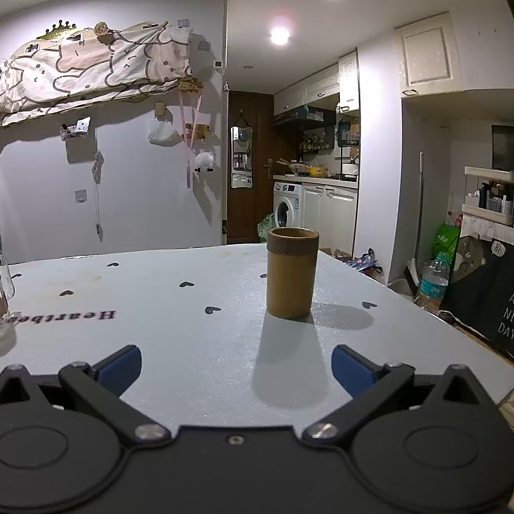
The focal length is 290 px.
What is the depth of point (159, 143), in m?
1.189
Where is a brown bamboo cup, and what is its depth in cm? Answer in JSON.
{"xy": [292, 248], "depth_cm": 37.7}
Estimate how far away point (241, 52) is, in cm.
191.9
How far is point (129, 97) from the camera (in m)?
1.058
